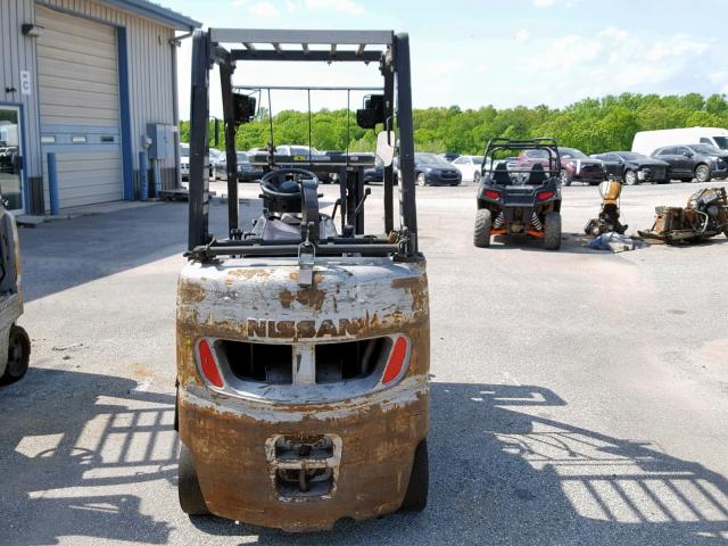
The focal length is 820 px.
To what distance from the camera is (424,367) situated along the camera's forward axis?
3953 mm

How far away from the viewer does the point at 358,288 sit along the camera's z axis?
370 centimetres

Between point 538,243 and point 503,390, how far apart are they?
924cm

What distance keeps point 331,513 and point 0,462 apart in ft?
7.76

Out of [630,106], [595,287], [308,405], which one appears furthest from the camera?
[630,106]

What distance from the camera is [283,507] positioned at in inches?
149

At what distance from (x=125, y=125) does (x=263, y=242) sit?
19.8 meters

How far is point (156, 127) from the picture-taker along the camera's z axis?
23.7m

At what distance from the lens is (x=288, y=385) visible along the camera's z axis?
149 inches

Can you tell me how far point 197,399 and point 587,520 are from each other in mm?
2115

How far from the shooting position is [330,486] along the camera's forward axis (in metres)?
3.85

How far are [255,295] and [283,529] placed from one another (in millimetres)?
1111

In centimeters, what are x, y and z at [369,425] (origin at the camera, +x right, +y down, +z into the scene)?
(2, 70, 377)

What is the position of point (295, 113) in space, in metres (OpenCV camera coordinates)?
(-0.56, -1.29, 6.68)

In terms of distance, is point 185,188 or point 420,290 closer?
point 420,290

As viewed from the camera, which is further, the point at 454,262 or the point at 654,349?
the point at 454,262

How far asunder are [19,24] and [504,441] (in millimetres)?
15772

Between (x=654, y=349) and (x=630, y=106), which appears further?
(x=630, y=106)

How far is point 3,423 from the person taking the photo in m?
5.62

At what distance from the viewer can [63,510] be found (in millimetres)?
4359

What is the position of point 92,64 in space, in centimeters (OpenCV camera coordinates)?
(-700, -539, 2128)

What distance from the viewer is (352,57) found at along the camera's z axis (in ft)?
17.9

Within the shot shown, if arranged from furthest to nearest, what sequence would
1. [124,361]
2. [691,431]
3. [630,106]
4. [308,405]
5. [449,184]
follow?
[630,106]
[449,184]
[124,361]
[691,431]
[308,405]
